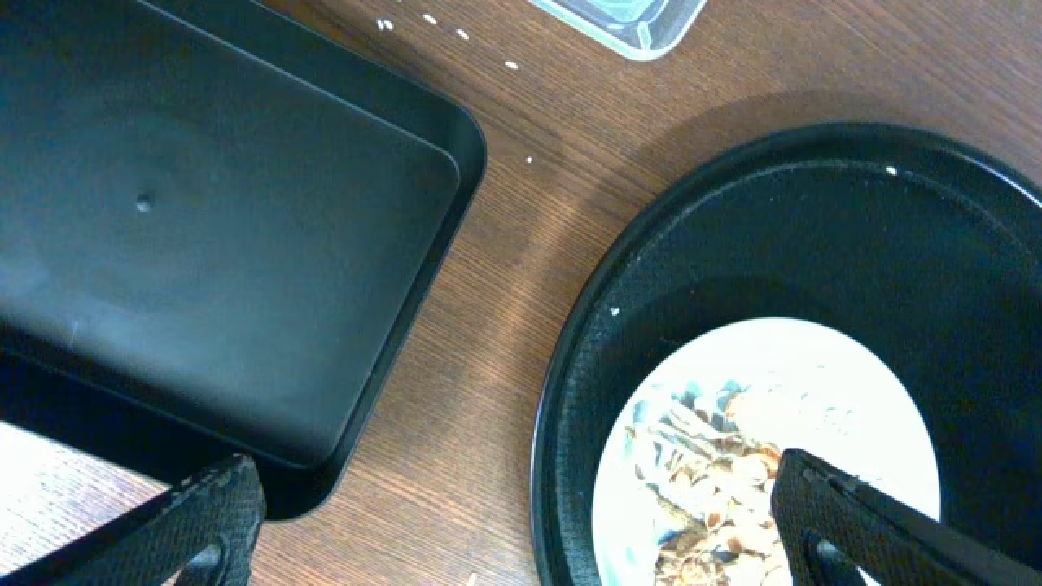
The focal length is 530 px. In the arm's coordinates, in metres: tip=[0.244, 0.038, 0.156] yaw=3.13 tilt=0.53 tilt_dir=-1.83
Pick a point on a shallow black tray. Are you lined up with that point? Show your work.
Shallow black tray: at (852, 227)
Going straight down, the gripper lands at: (469, 381)
Gap right in the picture ≈ 0.212 m
Gap up in the picture ≈ 0.084 m
Picture right, in the arm's axes = (cos(yaw), sin(yaw)) = (cos(3.13), sin(3.13)) = (-1.000, 0.012)
Picture up, in the arm's axes = (-sin(yaw), cos(yaw)) = (-0.012, -1.000)
Move = gap right × picture right + gap up × picture up = 0.212 × (-1.000, 0.012) + 0.084 × (-0.012, -1.000) = (-0.213, -0.081) m
New position = tip + move = (0.244, 0.038) + (-0.213, -0.081) = (0.031, -0.043) m
Length of the move = √((-0.213)² + (-0.081)²) = 0.228 m
Lined up (within 0.02 m)? 0.228 ≥ 0.02, so no
